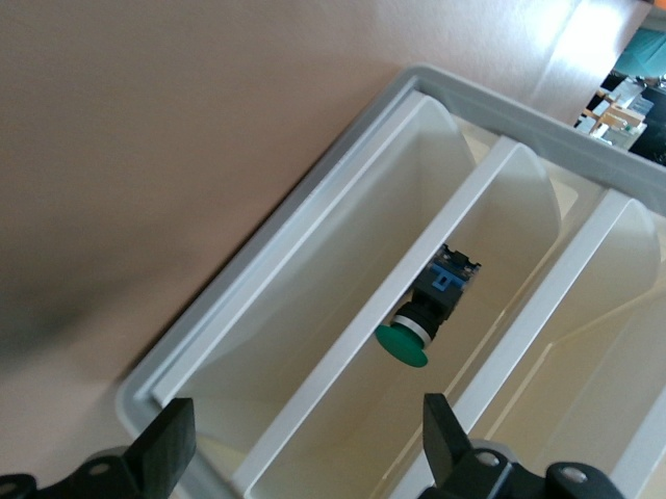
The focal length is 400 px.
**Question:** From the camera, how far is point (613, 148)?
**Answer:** The range from the camera to point (613, 148) is 8.7in.

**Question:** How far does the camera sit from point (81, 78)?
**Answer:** The estimated depth of point (81, 78) from the camera is 4.9in.

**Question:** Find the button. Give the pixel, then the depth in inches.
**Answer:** (427, 307), 10.1in

